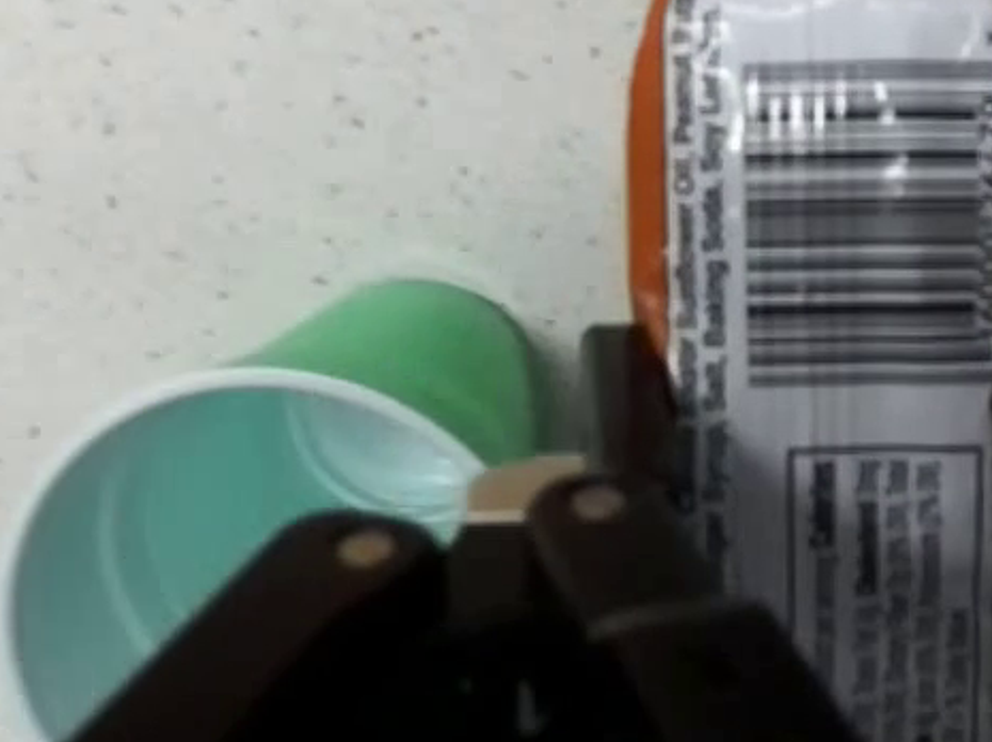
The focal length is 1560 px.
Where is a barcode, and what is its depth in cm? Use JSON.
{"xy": [871, 233], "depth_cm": 16.0}
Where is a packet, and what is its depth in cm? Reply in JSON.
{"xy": [843, 79], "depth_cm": 15.9}
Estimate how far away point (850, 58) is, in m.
0.159
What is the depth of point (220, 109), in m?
0.347
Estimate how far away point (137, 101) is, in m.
0.348
